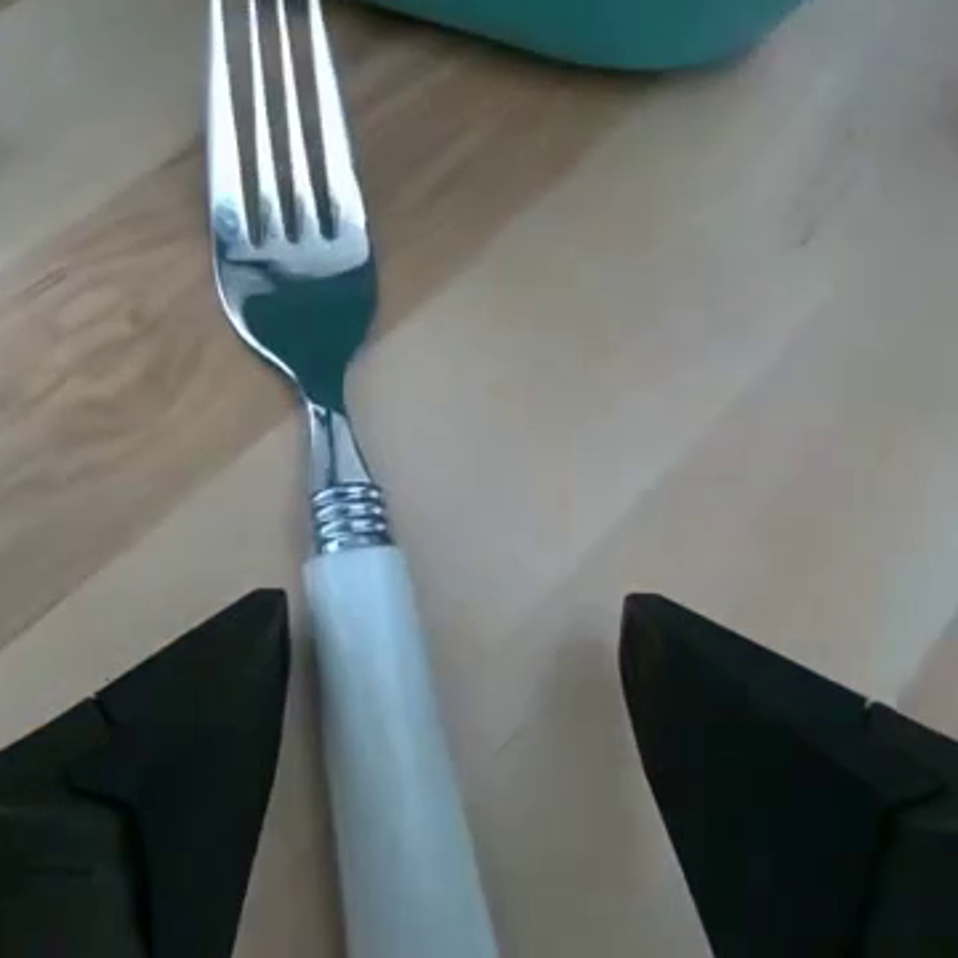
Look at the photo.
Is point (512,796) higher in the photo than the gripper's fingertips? no
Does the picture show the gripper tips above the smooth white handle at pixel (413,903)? yes
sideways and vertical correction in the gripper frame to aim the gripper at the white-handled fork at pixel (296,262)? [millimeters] left: 22 millimeters and up: 42 millimeters
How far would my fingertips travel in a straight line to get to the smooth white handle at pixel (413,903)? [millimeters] 32 millimeters
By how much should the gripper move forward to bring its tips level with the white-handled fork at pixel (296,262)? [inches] 1.3 inches
